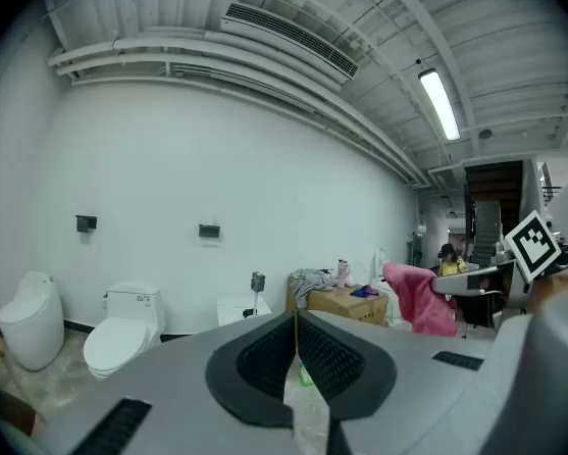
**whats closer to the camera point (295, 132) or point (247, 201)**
point (247, 201)

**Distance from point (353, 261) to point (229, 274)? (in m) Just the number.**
1.58

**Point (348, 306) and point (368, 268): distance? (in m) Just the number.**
1.55

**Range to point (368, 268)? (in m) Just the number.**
2.11

